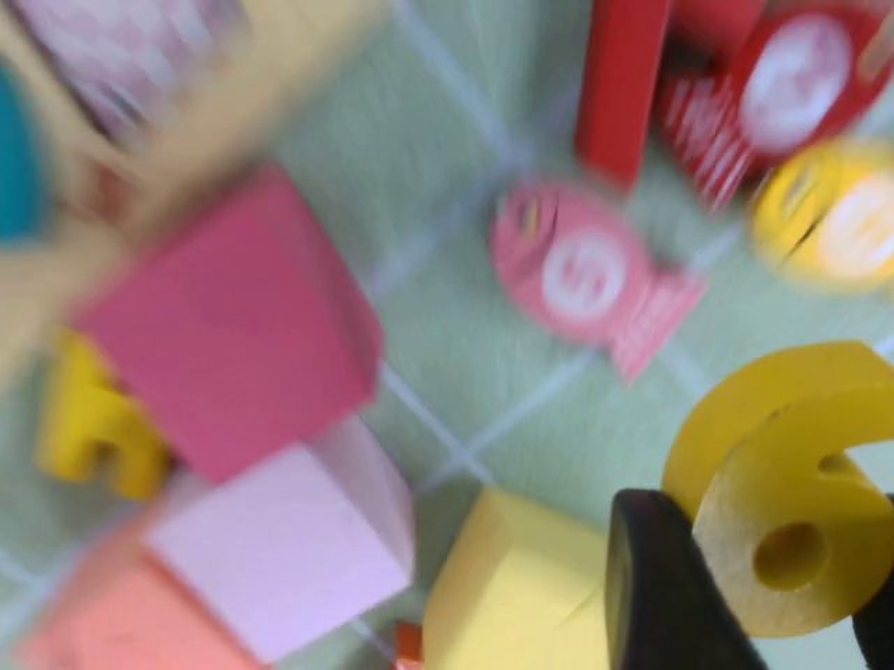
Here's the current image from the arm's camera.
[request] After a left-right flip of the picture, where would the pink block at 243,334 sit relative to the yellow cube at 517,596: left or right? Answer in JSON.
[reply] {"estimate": "right"}
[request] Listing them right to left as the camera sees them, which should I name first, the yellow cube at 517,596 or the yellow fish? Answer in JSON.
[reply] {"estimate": "the yellow fish"}
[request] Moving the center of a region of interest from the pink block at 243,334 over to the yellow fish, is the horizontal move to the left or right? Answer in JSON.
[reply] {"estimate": "right"}
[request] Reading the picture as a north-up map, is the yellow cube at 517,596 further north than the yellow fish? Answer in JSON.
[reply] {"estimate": "no"}
